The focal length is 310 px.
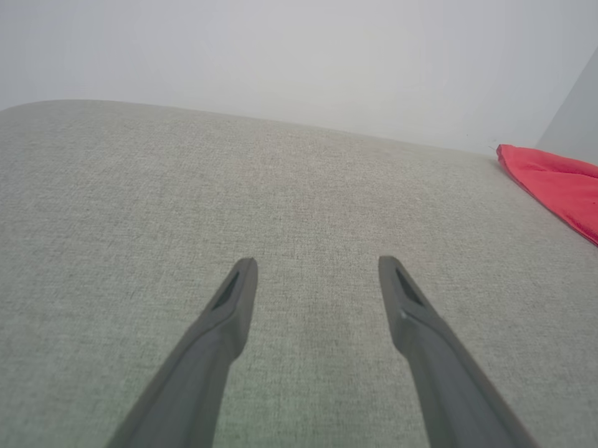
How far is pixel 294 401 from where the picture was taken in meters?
0.137

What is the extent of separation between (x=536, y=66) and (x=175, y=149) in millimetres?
659

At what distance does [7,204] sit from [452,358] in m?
0.274

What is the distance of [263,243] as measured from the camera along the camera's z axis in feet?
0.657

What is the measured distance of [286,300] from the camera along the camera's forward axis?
171mm

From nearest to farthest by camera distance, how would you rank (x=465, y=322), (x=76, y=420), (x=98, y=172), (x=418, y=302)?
(x=418, y=302), (x=76, y=420), (x=465, y=322), (x=98, y=172)

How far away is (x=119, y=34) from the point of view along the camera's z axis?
0.518 m

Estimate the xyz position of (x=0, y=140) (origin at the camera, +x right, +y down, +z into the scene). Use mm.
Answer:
(-268, -75, 280)

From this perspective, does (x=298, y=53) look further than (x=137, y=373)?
Yes

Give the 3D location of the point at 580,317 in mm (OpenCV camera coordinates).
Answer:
(183, 61, 184)

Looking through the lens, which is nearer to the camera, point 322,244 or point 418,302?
point 418,302

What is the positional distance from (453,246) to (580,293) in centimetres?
9.4

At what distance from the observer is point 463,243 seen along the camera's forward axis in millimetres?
221

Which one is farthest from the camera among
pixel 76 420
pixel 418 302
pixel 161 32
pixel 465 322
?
pixel 161 32

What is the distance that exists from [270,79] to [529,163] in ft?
1.444

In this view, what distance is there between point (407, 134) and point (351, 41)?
0.218m

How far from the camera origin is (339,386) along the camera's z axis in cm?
14.3

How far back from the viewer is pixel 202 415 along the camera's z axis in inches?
2.55

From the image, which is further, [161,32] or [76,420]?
[161,32]

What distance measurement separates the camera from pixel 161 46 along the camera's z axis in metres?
0.529

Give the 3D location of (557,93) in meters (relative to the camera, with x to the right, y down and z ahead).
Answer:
(0.522, -0.266, 0.565)

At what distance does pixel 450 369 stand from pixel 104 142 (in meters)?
0.321

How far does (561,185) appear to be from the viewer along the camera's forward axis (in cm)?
29.2
